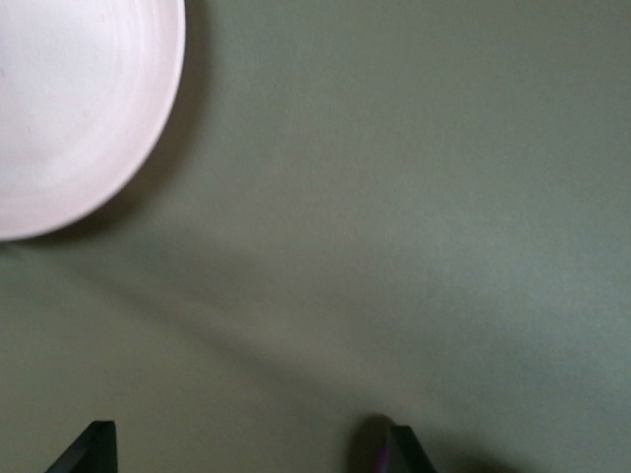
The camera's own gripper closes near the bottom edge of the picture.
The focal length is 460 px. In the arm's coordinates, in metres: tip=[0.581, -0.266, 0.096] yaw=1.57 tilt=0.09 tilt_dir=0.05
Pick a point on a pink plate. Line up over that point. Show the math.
Pink plate: pixel (53, 108)
Where the gripper would land: (262, 354)
Offset right in the picture ≈ -0.102 m
Offset up in the picture ≈ 0.135 m
Picture right, in the arm's axes = (cos(yaw), sin(yaw)) = (cos(1.57), sin(1.57)) = (0.001, 1.000)
Picture up, in the arm's axes = (-sin(yaw), cos(yaw)) = (-1.000, 0.001)
Move = offset right · picture right + offset up · picture up = -0.102 · (0.001, 1.000) + 0.135 · (-1.000, 0.001) = (-0.135, -0.102) m
New position = tip + move = (0.581, -0.266) + (-0.135, -0.102) = (0.446, -0.368) m
Length of the move = √((-0.135)² + (-0.102)²) = 0.169 m
Lined up before moving (within 0.02 m)? 0.169 ≥ 0.02, so no
